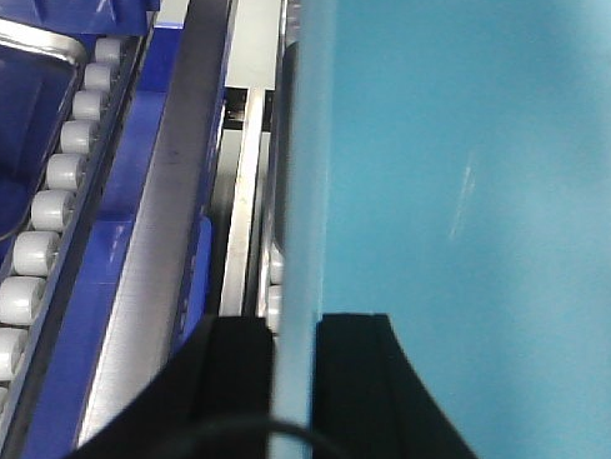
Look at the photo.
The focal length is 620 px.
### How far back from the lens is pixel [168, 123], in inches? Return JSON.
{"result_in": 16.7}

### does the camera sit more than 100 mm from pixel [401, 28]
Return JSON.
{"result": true}

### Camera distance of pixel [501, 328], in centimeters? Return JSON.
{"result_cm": 19.6}

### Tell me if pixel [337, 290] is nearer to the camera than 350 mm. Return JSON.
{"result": true}

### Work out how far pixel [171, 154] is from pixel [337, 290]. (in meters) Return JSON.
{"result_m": 0.245}

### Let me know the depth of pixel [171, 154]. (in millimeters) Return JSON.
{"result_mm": 418}

